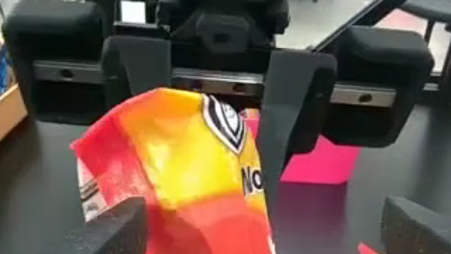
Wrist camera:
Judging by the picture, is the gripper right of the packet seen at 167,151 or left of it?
right
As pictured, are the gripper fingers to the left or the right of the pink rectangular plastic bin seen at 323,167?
left
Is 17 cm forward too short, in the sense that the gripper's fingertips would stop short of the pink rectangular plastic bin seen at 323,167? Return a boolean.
true
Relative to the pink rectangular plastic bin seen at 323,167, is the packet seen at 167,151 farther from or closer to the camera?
closer
